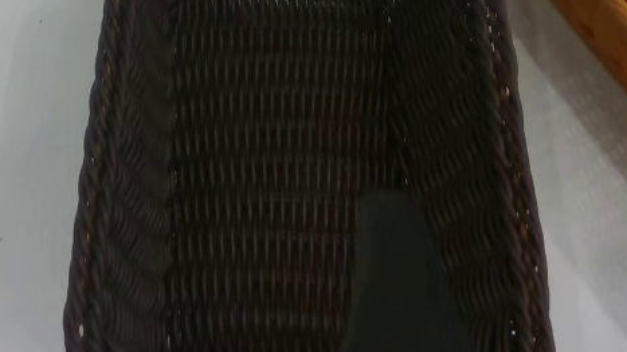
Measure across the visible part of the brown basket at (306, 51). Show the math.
Real size ≈ 21.0 cm
Opposite edges: (90, 112), (520, 112)
Size in the image = 520 - 90 = 430 px
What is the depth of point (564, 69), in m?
0.54
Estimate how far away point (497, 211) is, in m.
0.39
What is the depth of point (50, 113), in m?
0.51
